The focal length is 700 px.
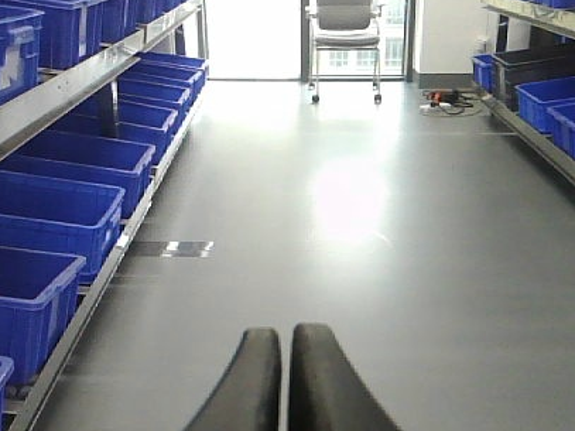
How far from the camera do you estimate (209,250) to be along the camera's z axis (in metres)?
2.551

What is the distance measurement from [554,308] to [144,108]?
182.7 centimetres

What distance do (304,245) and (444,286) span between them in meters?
0.567

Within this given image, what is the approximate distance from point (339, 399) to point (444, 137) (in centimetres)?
394.0

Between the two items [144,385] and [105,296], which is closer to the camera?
[144,385]

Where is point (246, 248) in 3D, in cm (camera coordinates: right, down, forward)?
(-15.0, 11.9, 255.4)

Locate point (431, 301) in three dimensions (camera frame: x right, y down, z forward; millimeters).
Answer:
(440, 263, 2136)

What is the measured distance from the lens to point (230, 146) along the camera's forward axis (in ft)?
12.801

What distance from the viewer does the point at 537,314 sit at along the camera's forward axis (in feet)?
6.727

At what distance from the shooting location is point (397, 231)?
2673 millimetres

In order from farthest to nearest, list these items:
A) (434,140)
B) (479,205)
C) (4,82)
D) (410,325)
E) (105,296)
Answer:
1. (434,140)
2. (479,205)
3. (105,296)
4. (410,325)
5. (4,82)

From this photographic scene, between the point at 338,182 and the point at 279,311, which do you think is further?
the point at 338,182

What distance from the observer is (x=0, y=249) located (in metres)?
1.598

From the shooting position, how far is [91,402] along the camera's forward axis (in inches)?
66.83

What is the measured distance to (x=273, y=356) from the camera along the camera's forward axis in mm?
105

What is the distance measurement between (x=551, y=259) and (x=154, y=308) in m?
1.336

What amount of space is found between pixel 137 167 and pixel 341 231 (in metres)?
0.859

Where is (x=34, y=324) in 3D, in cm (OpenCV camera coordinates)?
(-47.0, 20.2, 130.9)

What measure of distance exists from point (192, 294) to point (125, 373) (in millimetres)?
452

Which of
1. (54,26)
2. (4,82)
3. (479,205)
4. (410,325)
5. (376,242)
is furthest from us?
(479,205)

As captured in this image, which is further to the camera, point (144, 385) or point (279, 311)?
point (279, 311)

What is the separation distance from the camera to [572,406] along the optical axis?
5.413ft

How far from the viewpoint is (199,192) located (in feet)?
10.407
